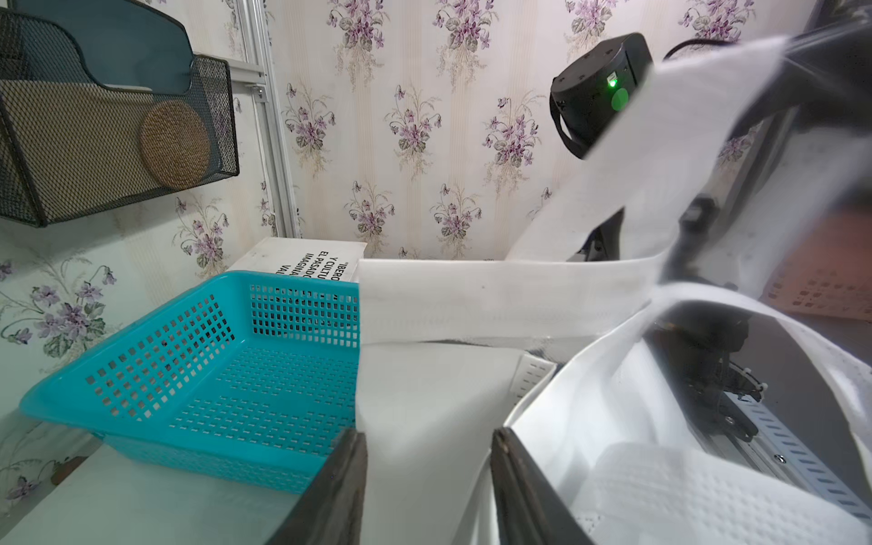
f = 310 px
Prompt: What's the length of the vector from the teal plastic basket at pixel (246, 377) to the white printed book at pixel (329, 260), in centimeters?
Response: 22.8 centimetres

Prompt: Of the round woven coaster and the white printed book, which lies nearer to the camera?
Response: the round woven coaster

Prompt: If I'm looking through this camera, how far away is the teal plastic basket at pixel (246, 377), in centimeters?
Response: 43.3 centimetres

